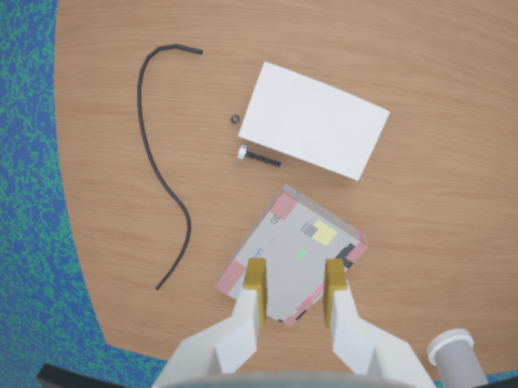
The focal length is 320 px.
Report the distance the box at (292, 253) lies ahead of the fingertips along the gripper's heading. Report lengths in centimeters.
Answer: 23.7
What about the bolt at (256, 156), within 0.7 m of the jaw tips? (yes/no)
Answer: Yes.
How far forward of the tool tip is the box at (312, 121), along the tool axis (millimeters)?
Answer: 243
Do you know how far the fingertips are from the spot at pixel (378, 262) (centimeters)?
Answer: 34.6
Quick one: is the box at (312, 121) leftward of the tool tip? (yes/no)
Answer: No.
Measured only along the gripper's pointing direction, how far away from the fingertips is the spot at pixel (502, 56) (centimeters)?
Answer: 26.8
